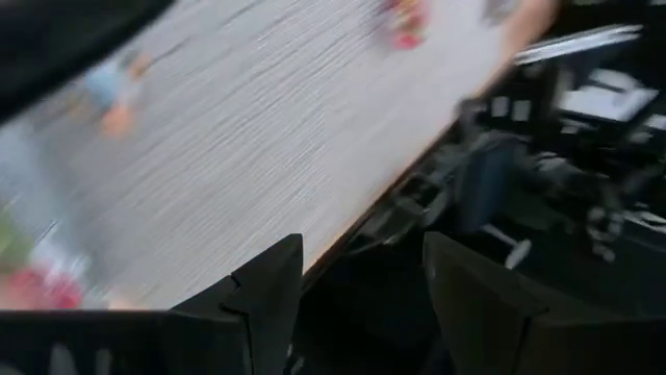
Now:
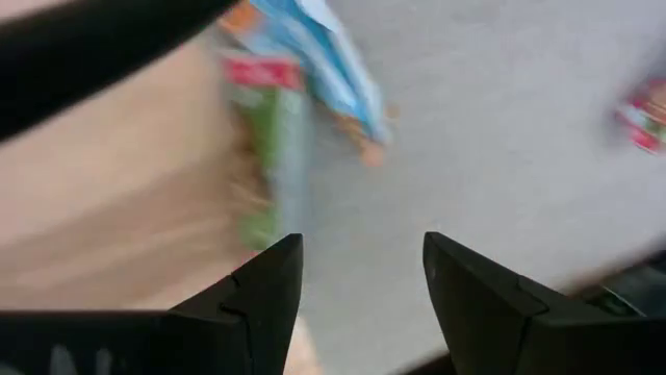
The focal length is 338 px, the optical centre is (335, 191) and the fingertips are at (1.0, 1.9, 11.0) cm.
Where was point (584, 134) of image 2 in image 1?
[357, 46]
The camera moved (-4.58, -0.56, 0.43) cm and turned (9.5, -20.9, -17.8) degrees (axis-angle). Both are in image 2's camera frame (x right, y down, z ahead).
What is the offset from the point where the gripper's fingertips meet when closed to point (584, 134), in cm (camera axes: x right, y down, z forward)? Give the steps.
In image 1: (357, 46)
Lens distortion: small
With the camera's turn undone = (357, 46) rotated by (-9.5, 20.9, 17.8) degrees = (523, 130)
Parallax in x = 523 - 584 = -61 px
Pixels from centre = 523 - 335 = 188 px
Depth = (focal length × move right - pixels from centre × move ahead) / parallax = (338 × (-4.58) - 188 × 0.43) / (-61) = (-1548.04 - 80.84) / (-61) = -1628.88 / (-61) = 26.7 cm
Right of the camera ≈ 19.9 cm
Down from the camera ≈ -4.5 cm
From the fingertips = (right, down, depth) - fingertips = (19.9, -4.5, 26.7) - (1.0, 1.9, 11.0) = (18.9, -6.4, 15.7) cm
Between the fingers? no
